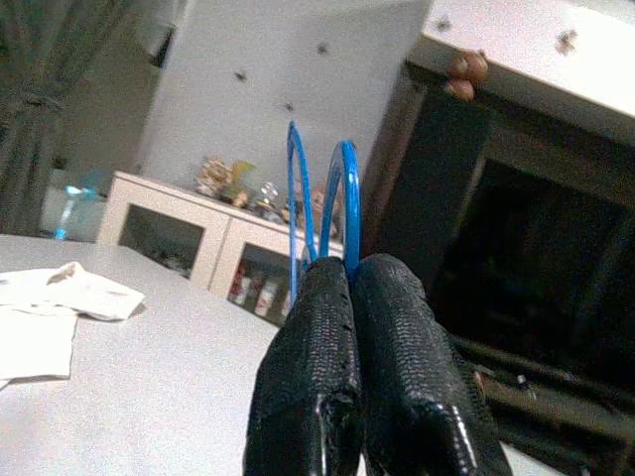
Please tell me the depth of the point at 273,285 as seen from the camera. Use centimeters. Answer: 125.4 centimeters.
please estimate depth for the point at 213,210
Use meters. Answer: 1.170 meters.
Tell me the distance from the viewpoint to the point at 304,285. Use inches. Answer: 3.3 inches.
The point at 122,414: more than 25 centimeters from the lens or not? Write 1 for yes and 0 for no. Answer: 1
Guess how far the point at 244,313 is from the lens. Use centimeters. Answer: 83.9 centimeters.
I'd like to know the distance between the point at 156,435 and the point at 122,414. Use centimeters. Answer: 4.4 centimeters.
